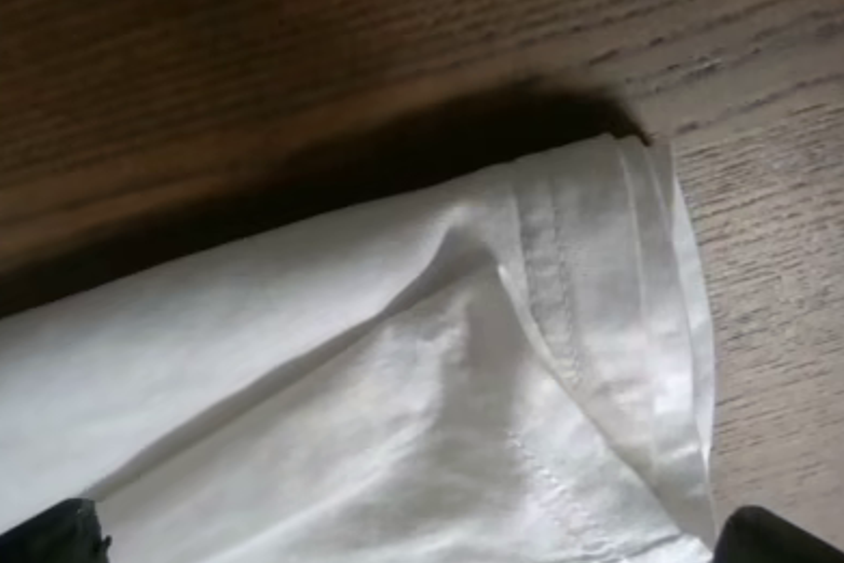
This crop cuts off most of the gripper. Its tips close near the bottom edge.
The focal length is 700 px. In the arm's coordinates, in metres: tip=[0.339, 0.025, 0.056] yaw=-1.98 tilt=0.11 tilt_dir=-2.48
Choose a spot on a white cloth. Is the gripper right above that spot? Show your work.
White cloth: pixel (370, 410)
Spot straight below the gripper: (387, 351)
Gap right in the image ≈ -0.004 m
Gap up in the image ≈ -0.014 m
Image right, in the arm's axes = (cos(yaw), sin(yaw)) = (cos(-1.98), sin(-1.98)) = (-0.398, -0.917)
Image up, in the arm's axes = (-sin(yaw), cos(yaw)) = (0.917, -0.398)
Move = gap right * image right + gap up * image up = -0.004 * (-0.398, -0.917) + (-0.014) * (0.917, -0.398) = (-0.011, 0.009) m
Target = tip + move = (0.339, 0.025) + (-0.011, 0.009) = (0.328, 0.034) m
Distance to move = sqrt((-0.011)^2 + 0.009^2) = 0.014 m
Lined up (within 0.02 m)? 0.014 < 0.02, so yes
